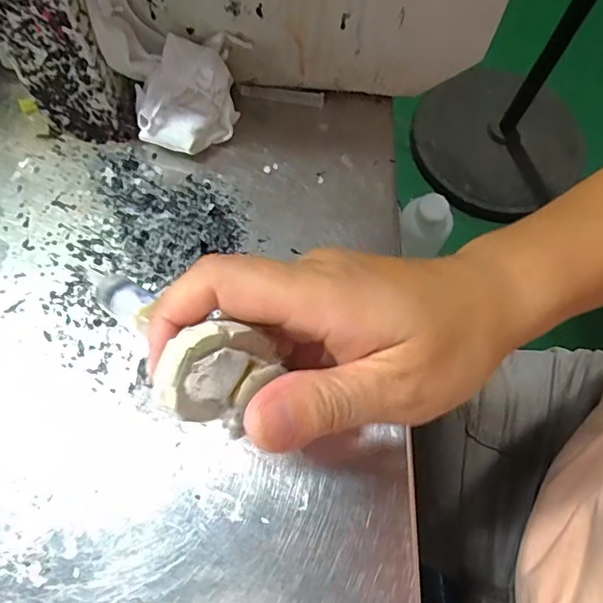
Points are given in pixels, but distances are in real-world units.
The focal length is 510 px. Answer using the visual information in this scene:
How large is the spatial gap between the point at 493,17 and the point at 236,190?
0.518 feet

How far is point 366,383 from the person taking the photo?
163 millimetres

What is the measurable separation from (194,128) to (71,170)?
70 mm

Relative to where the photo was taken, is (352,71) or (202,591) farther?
(352,71)

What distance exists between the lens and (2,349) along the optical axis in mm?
245

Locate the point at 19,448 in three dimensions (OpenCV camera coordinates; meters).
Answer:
(-0.126, 0.066, 0.230)

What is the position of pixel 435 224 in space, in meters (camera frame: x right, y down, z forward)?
(0.216, -0.122, 0.826)

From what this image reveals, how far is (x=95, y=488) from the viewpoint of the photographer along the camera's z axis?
0.736ft

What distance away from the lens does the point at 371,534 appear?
22.3cm

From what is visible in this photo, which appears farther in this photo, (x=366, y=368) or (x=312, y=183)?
(x=312, y=183)

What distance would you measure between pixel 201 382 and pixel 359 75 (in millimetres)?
220

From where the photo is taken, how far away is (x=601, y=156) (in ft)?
4.151

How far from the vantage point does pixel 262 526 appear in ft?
0.727

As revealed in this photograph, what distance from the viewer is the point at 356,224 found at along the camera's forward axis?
283 mm

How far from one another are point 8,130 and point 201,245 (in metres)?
0.128

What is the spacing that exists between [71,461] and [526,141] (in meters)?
1.110

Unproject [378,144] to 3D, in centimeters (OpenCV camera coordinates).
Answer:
(4.5, -9.1, 30.4)

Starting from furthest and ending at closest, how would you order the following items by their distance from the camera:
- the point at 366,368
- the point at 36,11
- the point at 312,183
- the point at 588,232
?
the point at 312,183, the point at 36,11, the point at 588,232, the point at 366,368

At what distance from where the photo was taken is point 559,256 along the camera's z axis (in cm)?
19.9

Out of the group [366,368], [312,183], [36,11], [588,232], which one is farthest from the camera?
[312,183]

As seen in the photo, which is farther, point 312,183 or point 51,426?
point 312,183

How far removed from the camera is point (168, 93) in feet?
0.912

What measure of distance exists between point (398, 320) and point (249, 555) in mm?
127
